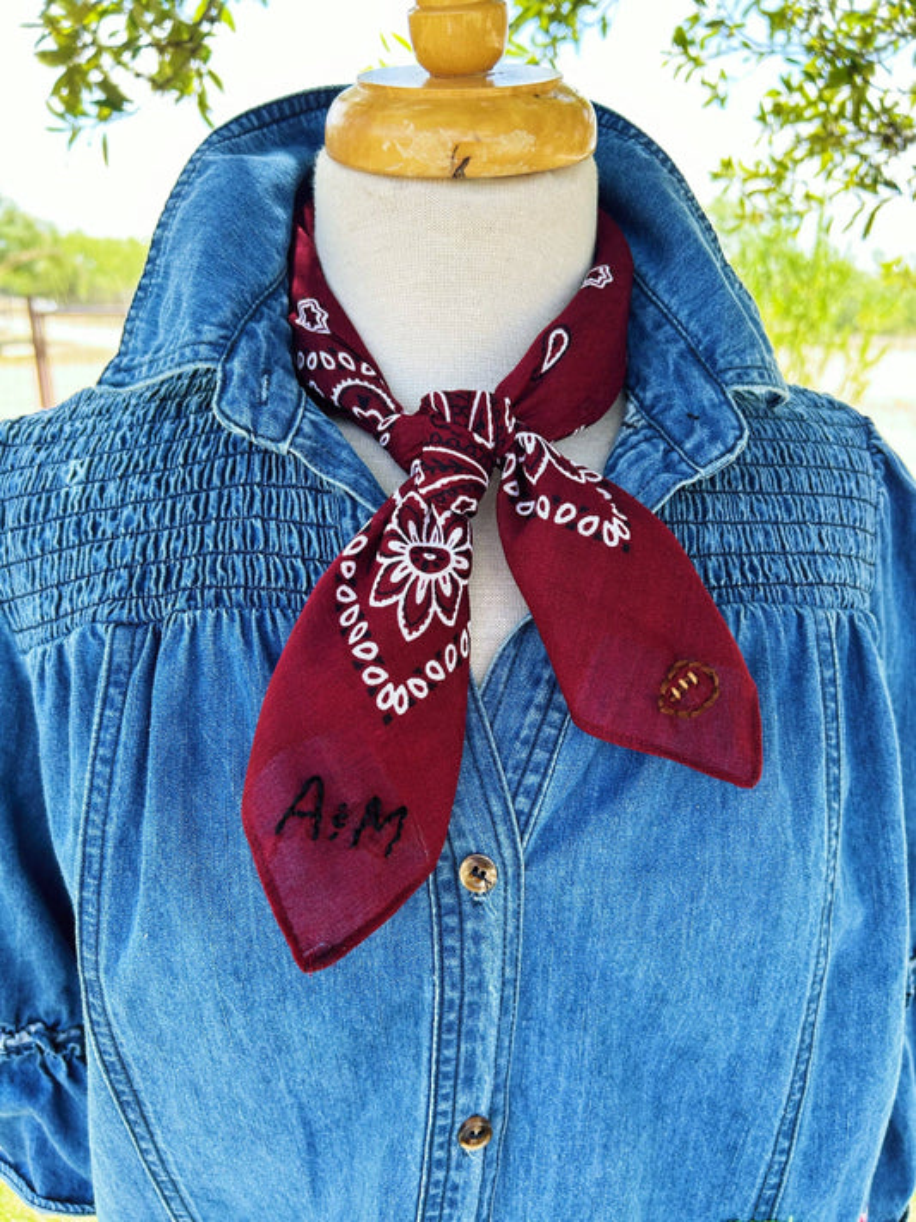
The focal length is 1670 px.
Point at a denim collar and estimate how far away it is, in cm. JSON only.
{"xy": [250, 305], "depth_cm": 65.6}
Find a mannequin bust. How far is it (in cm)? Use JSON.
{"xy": [459, 310], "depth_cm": 66.0}
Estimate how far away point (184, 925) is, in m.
0.621
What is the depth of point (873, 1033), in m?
0.698
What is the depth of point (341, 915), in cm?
56.8
